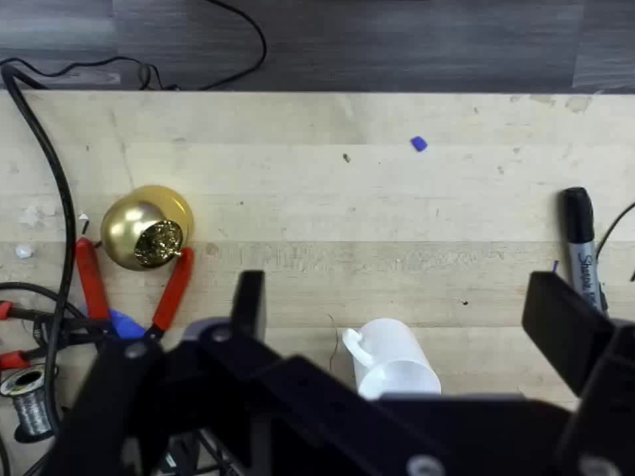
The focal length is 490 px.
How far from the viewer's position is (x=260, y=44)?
1315 mm

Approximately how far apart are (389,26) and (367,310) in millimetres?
1059

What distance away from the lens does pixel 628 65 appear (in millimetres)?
1374

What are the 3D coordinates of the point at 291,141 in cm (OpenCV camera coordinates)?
(-2.4, -8.7, 43.5)

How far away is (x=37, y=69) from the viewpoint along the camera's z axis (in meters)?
1.343

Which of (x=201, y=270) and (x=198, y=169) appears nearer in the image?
(x=198, y=169)

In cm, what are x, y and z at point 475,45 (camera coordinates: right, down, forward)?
(43.4, -52.8, 134.4)

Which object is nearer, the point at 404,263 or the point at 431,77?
the point at 404,263

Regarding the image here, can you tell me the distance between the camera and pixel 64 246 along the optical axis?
455 millimetres

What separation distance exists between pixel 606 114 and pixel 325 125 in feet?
0.827

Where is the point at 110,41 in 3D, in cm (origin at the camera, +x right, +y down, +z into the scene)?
(-56.9, -54.2, 132.3)

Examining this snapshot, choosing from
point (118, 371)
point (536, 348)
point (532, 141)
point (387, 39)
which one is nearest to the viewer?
point (118, 371)

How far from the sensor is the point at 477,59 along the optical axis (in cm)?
135.7

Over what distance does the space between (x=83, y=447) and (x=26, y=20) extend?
1.573 meters

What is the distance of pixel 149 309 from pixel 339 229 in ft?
0.673

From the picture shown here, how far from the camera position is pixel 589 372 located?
0.422ft

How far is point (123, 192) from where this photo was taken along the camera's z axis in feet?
1.449

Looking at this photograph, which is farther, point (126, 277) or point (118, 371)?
point (126, 277)

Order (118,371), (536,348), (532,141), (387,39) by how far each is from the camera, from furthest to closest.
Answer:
(387,39) → (536,348) → (532,141) → (118,371)

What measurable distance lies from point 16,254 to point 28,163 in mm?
91

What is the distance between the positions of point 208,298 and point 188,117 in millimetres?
175

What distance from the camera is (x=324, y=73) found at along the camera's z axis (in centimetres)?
135.4

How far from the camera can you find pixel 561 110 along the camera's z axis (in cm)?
43.8
